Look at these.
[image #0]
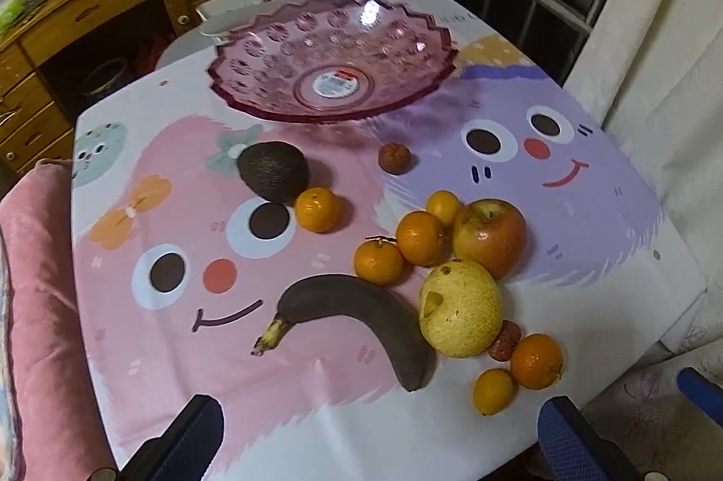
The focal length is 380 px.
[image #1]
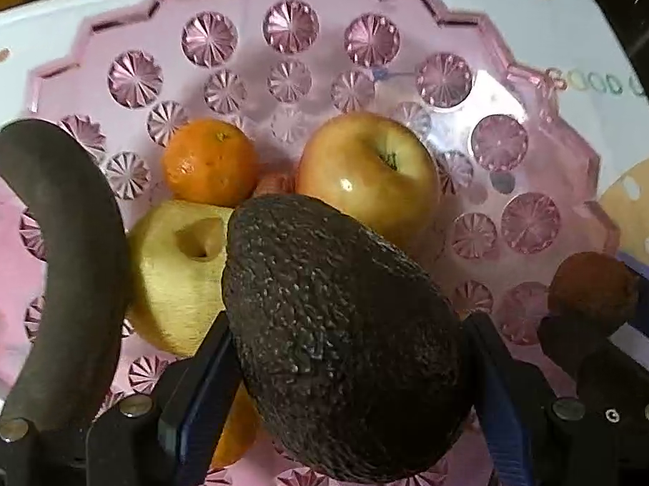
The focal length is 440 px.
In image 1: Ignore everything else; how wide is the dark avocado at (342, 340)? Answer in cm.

4.9

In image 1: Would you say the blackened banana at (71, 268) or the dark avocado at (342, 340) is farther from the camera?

blackened banana

